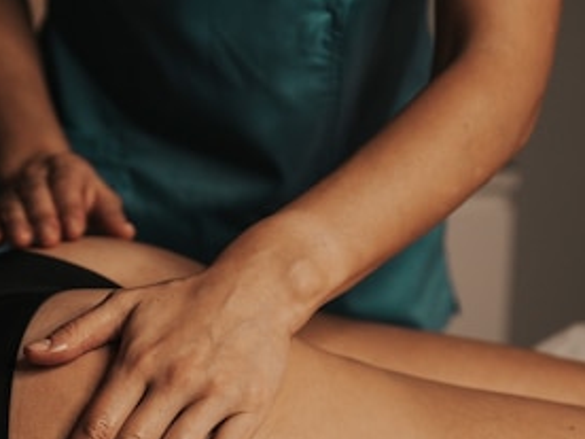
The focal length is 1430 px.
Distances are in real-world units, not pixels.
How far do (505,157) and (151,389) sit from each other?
443 millimetres

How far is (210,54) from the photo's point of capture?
1.42 m

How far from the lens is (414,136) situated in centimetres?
120

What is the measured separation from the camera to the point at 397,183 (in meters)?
1.16

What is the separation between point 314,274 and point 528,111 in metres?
0.30

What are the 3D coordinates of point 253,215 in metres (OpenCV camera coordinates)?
(-0.04, 0.00, 1.52)

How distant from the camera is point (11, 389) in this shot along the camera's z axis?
97 cm

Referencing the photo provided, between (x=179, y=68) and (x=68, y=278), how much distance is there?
380mm

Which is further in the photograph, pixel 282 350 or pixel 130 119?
pixel 130 119

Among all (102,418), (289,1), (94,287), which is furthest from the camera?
(289,1)

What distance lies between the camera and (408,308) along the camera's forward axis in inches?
62.9

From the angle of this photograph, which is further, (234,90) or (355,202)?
(234,90)

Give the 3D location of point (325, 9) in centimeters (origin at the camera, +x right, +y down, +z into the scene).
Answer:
(3, -20, 139)

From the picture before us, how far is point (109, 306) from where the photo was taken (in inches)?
39.2

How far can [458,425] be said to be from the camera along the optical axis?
1036 millimetres

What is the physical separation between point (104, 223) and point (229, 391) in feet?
1.36

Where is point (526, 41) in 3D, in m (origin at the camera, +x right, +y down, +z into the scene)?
(0.20, -0.15, 1.25)

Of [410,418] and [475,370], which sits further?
[475,370]

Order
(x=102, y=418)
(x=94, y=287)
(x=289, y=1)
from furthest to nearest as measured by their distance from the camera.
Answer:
(x=289, y=1) > (x=94, y=287) > (x=102, y=418)

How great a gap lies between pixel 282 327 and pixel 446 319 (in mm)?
705

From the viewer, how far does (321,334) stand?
1.30 meters

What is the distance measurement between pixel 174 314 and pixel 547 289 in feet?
7.49

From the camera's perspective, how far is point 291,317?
1.03m
